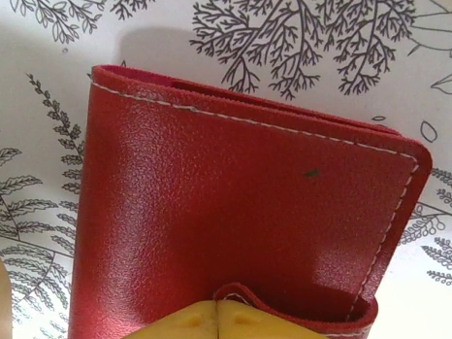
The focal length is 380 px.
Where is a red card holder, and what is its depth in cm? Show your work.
Pixel: (219, 193)
Edges: (79, 215), (395, 246)
Size in pixels = sqrt((395 - 79)**2 + (246 - 215)**2) = 318 px
Physical size ~ 7.5 cm
Depth = focal length * physical size / size in pixels = 380 * 7.5 / 318 = 9.0 cm
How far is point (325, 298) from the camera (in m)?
0.091
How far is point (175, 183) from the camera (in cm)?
8.1
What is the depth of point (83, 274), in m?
0.096
